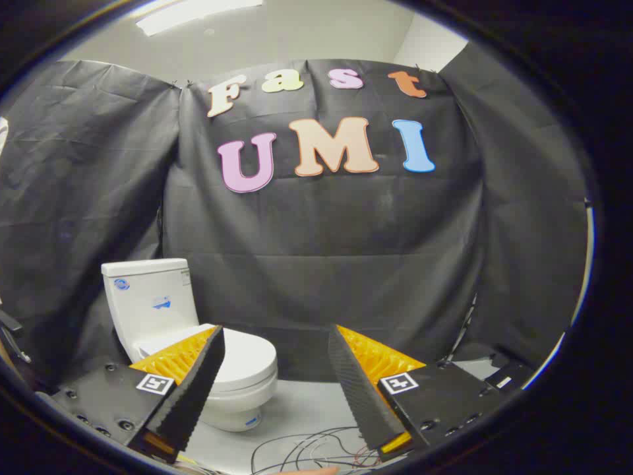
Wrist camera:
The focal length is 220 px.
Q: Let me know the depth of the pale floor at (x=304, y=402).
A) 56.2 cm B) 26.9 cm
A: A
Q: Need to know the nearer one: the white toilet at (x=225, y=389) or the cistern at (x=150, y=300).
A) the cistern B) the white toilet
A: B
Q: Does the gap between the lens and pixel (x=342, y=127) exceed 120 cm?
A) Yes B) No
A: B
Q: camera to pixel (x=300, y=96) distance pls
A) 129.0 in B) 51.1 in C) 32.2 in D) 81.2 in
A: C
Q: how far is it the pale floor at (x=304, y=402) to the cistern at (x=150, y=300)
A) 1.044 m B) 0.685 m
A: B
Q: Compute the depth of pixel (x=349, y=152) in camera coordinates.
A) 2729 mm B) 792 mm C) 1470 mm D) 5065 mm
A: B
